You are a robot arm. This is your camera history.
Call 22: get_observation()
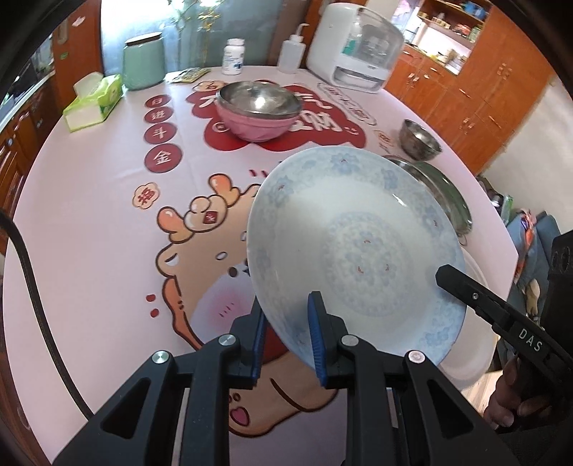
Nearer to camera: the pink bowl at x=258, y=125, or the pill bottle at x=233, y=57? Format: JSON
{"value": "pink bowl"}
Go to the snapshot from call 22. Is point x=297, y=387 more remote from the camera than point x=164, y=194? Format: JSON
{"value": false}
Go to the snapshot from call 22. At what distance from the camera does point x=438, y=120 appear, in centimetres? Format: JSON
{"value_cm": 141}
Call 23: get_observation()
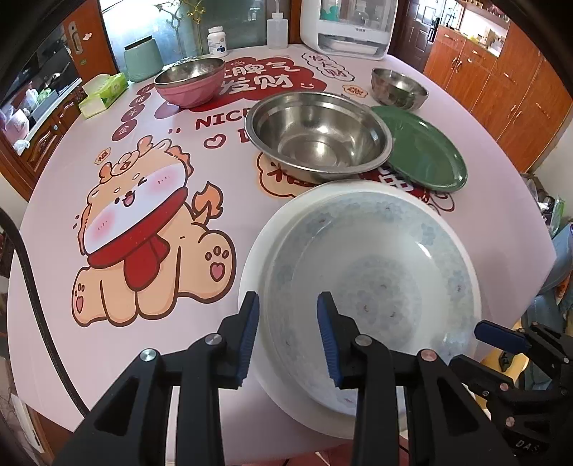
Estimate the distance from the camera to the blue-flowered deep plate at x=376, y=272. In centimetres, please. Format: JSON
{"value_cm": 17}
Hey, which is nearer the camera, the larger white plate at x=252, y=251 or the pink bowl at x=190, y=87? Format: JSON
{"value": "larger white plate"}
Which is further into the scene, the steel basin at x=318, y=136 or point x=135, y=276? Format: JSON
{"value": "steel basin at x=318, y=136"}
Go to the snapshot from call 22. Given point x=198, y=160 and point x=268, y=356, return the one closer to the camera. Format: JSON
{"value": "point x=268, y=356"}
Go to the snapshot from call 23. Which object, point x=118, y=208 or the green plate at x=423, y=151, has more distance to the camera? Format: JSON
{"value": "green plate at x=423, y=151"}
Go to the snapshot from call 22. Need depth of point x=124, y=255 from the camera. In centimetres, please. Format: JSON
{"value_cm": 18}
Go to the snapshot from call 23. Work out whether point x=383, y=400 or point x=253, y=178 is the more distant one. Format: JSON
{"value": "point x=253, y=178"}
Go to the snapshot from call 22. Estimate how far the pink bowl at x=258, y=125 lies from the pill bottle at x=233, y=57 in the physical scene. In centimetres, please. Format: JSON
{"value_cm": 35}
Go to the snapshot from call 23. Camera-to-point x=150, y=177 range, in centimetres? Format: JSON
{"value_cm": 23}
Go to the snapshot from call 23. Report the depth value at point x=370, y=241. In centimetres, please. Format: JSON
{"value_cm": 18}
